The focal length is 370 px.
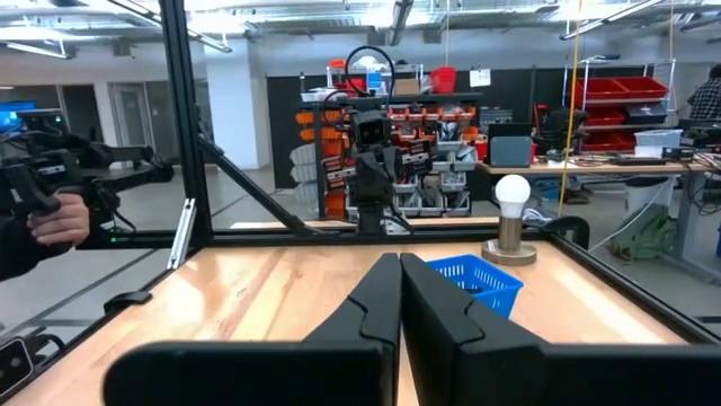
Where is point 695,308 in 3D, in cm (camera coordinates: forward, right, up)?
(189.1, 174.1, -53.9)

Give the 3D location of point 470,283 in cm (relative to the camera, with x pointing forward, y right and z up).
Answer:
(51.6, 15.3, -11.1)

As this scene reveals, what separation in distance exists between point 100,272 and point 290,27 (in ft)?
10.934

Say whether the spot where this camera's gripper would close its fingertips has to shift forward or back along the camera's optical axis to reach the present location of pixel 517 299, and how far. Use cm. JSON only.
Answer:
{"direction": "forward", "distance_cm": 40.3}

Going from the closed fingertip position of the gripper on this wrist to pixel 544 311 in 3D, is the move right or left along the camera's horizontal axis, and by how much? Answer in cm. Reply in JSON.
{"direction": "right", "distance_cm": 22.9}

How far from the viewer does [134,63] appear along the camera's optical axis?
174.91 inches

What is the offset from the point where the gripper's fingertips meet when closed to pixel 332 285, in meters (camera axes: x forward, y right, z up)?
(0.462, -0.056, -0.108)

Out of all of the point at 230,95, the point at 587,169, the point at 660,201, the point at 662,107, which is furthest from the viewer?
the point at 230,95

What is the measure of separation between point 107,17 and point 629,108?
18.422ft

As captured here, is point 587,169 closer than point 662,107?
Yes

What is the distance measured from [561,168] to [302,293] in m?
2.034

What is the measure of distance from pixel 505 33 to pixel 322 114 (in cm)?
286.4

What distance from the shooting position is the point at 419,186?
7.567 feet

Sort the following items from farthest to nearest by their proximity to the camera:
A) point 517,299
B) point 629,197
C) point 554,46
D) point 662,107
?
point 554,46, point 662,107, point 629,197, point 517,299

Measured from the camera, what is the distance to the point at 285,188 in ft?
12.674

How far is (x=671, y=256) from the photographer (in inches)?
97.25

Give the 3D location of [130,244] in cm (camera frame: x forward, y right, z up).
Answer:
(78.5, -50.3, -8.5)

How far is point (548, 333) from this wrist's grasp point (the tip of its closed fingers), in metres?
0.406

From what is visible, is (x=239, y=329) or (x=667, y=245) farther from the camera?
(x=667, y=245)

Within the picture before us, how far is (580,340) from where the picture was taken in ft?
1.365

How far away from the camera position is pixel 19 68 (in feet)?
13.883

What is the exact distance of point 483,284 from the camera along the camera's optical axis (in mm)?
494

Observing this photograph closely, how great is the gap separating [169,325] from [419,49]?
443.1 cm

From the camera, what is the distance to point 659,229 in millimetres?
2475

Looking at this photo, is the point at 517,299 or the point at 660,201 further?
the point at 660,201

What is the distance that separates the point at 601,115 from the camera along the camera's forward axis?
11.278ft

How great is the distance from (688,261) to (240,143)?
456.3 centimetres
